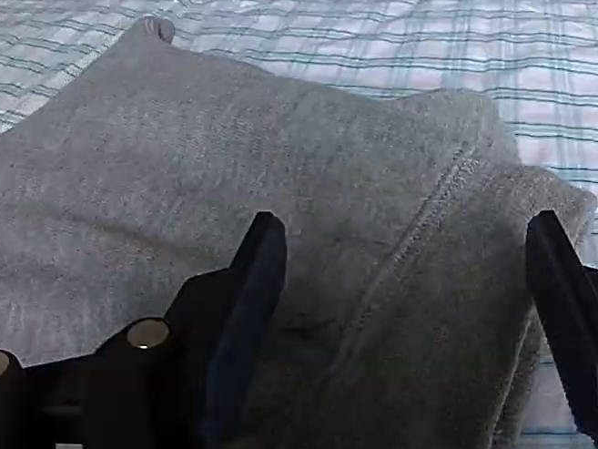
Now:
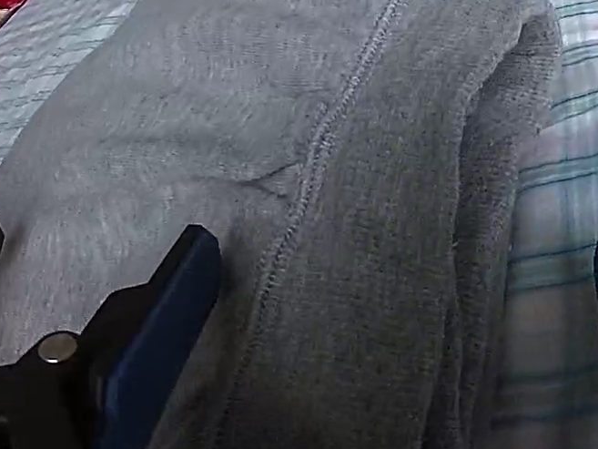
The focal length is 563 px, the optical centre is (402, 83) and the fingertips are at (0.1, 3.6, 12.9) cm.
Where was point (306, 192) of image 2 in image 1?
[347, 350]
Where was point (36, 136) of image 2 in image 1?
out of view
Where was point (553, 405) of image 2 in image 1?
out of view
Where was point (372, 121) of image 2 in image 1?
[429, 292]
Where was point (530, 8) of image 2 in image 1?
[589, 209]
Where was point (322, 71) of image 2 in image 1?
[375, 222]
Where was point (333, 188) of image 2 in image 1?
[377, 353]
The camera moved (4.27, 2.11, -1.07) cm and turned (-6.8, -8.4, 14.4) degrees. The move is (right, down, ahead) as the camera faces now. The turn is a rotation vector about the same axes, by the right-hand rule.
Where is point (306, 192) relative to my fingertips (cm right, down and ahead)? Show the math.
In image 1: (347, 350)
Lens distortion: large, but it mostly cancels out here
Corrected for the turn = (347, 350) rotated by (6.8, 8.4, -14.4) degrees = (487, 269)
Disparity in x = 487 - 306 = 181 px
Pixels from centre = 487 - 402 = 85 px
Depth = (focal length * move right - pixels from centre * move ahead) / disparity = (563 * 4.27 - 85 * (-1.07)) / 181 = (2404.01 - (-90.95)) / 181 = 2494.96 / 181 = 13.8 cm
Right of the camera = (x - centre x) * depth / focal length = (306 - 402) * 13.8 / 563 = -2.4 cm
Down from the camera = (y - centre y) * depth / focal length = (192 - 83) * 13.8 / 563 = 2.7 cm
From the fingertips = (right, down, depth) - fingertips = (-2.4, 2.7, 13.8) - (0.1, 3.6, 12.9) = (-2.5, -0.9, 0.9) cm
Between the fingers? maybe
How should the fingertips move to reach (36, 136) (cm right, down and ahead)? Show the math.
In image 1: out of view, so can't triangulate
Depth ≈ 19.9 cm
Right of the camera ≈ -15.4 cm
Down from the camera ≈ 2.2 cm
From the fingertips = (right, down, depth) - fingertips = (-15.4, 2.2, 19.9) - (0.1, 3.6, 12.9) = (-15.5, -1.4, 7.0) cm
Between the fingers? no
